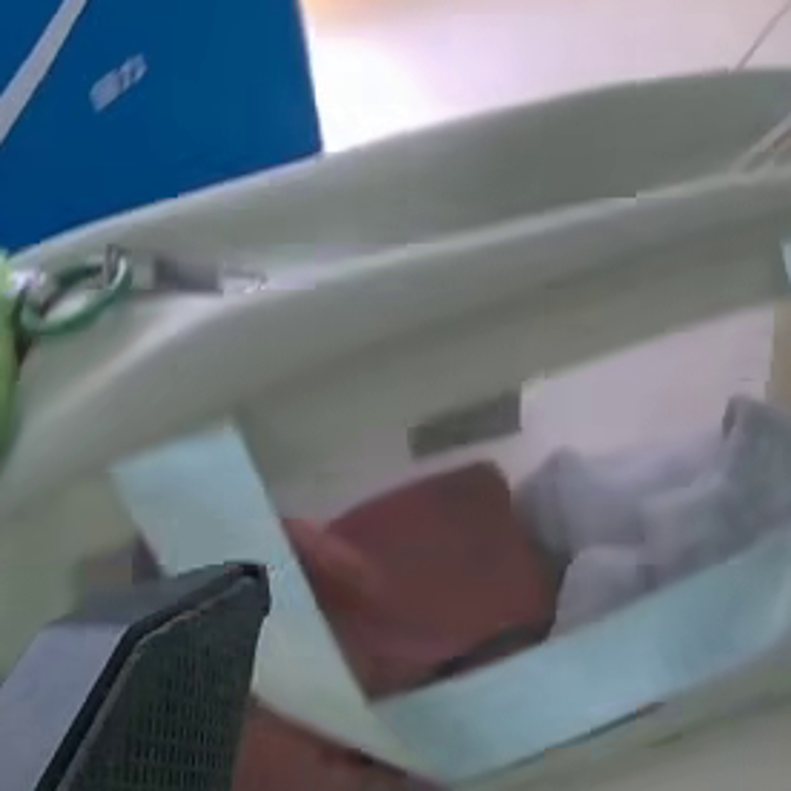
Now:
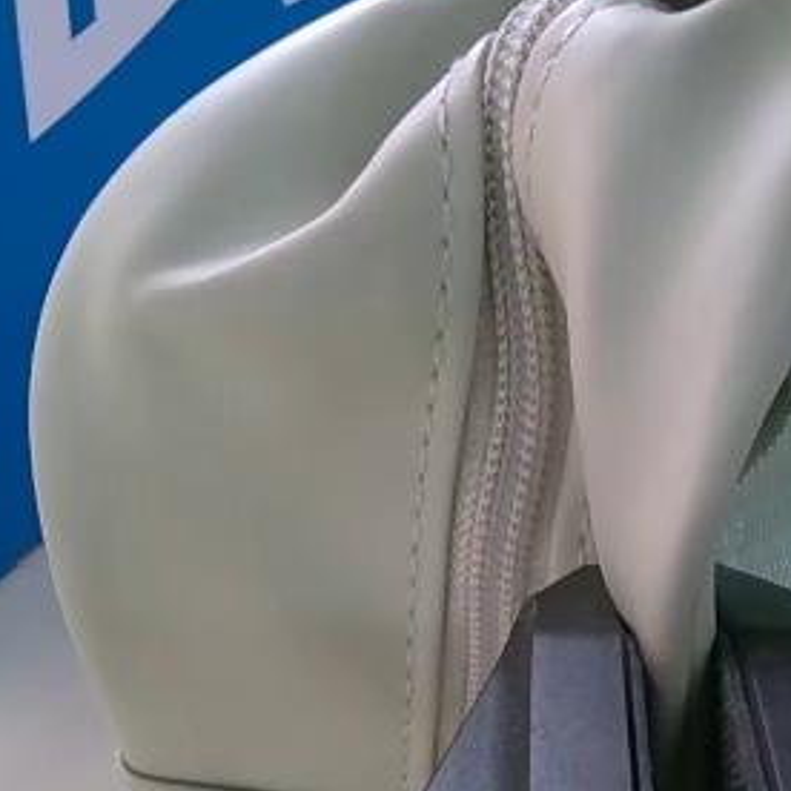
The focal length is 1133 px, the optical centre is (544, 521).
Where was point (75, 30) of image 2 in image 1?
out of view
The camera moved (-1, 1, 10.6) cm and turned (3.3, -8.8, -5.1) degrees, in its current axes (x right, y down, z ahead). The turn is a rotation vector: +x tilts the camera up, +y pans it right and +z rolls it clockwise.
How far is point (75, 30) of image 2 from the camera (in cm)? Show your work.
Same point in image 1: out of view, so can't triangulate
Depth ≈ 25.2 cm
